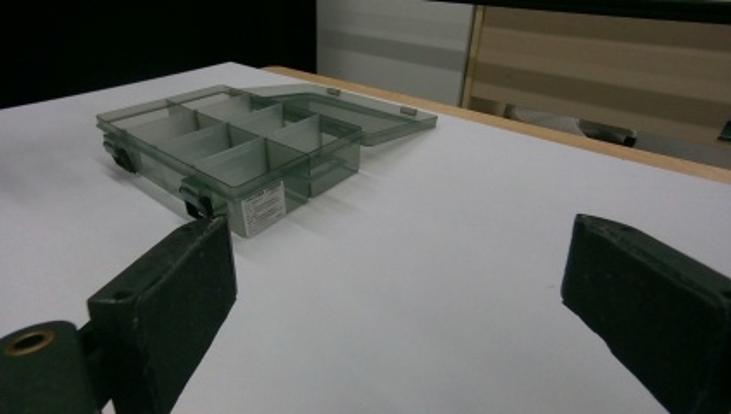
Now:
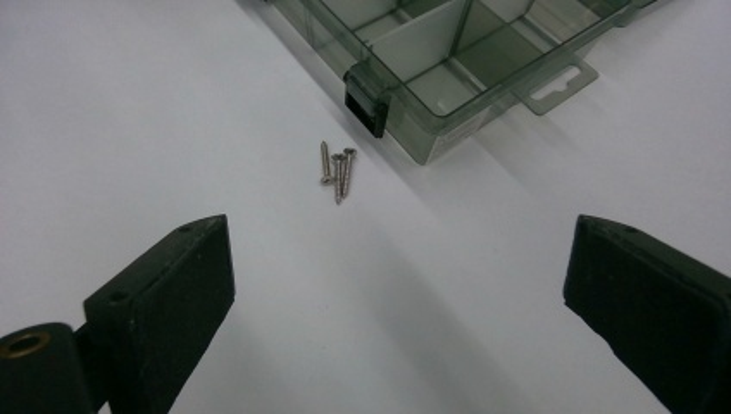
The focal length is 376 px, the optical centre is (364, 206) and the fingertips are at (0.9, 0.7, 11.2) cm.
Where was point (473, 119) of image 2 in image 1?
[273, 198]
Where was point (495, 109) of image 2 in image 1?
[293, 195]
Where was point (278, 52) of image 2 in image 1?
[141, 199]
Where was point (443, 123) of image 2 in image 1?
[240, 192]
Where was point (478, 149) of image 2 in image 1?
[289, 223]
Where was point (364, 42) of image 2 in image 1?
[189, 164]
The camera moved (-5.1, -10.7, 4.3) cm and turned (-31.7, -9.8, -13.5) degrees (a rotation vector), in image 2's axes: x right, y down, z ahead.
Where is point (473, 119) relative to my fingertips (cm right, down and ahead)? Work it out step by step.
Same point in image 1: (273, 198)
Lens distortion: small
With the camera's turn undone = (273, 198) rotated by (31.7, 9.8, 13.5) degrees = (362, -51)
Shift in y = -51 - 119 = -170 px
Pixels from centre = -51 - 206 = -257 px
Depth = (focal length · move down - pixels from centre · move ahead) / shift = (376 · (-10.7) - (-257) · 4.3) / (-170) = (-4023.2 - (-1105.1)) / (-170) = -2918.1 / (-170) = 17.2 cm
Right of the camera = (x - centre x) · depth / focal length = (473 - 364) · 17.2 / 376 = 5.0 cm
Down from the camera = (y - centre y) · depth / focal length = (119 - 206) · 17.2 / 376 = -4.0 cm
From the fingertips = (right, down, depth) - fingertips = (5.0, -4.0, 17.2) - (0.9, 0.7, 11.2) = (4.1, -4.7, 6.0) cm
Would the fingertips close on that exact spot? no
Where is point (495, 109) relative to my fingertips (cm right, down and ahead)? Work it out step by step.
Same point in image 1: (293, 195)
Lens distortion: small
With the camera's turn undone = (293, 195) rotated by (31.7, 9.8, 13.5) degrees = (385, -50)
Shift in y = -50 - 109 = -159 px
Pixels from centre = -50 - 206 = -256 px
Depth = (focal length · move down - pixels from centre · move ahead) / shift = (376 · (-10.7) - (-256) · 4.3) / (-159) = (-4023.2 - (-1100.8)) / (-159) = -2922.4 / (-159) = 18.4 cm
Right of the camera = (x - centre x) · depth / focal length = (495 - 364) · 18.4 / 376 = 6.4 cm
Down from the camera = (y - centre y) · depth / focal length = (109 - 206) · 18.4 / 376 = -4.7 cm
From the fingertips = (right, down, depth) - fingertips = (6.4, -4.7, 18.4) - (0.9, 0.7, 11.2) = (5.5, -5.4, 7.2) cm
Would the fingertips close on that exact spot? no
